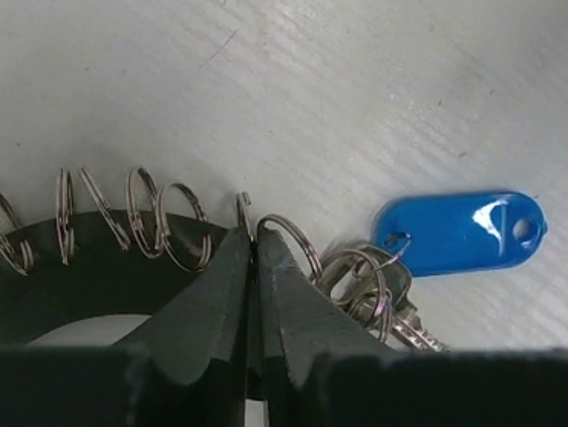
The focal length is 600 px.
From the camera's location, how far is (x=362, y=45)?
15.1 cm

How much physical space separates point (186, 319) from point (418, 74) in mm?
97

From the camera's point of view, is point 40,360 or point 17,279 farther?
point 17,279

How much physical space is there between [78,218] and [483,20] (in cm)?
11.5

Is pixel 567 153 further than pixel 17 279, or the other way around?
pixel 567 153

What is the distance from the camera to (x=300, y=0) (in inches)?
5.72

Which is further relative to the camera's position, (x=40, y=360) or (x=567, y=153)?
(x=567, y=153)

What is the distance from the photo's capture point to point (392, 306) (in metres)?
0.164

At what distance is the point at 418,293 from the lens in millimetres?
168

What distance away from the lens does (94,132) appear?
14.2cm

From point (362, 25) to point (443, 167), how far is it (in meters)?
0.044

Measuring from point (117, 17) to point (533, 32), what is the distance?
4.25 inches

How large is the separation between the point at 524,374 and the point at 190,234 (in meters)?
0.123

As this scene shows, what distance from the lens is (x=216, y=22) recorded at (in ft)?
0.467

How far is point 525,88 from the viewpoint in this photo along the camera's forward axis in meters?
0.162

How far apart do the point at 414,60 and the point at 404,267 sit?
0.054 metres

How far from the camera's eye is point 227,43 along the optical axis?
14.4 cm

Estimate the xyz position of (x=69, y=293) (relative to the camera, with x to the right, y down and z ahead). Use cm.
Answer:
(-5.4, 2.0, 15.0)

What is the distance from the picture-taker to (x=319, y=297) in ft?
0.330

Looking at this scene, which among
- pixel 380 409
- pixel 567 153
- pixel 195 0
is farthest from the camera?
pixel 567 153

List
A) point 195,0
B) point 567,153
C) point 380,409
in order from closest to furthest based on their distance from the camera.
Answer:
point 380,409
point 195,0
point 567,153

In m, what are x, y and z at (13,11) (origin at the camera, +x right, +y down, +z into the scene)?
(-0.063, -0.047, 0.133)

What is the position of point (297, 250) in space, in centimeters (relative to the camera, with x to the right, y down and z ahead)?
(0.3, 0.9, 15.8)
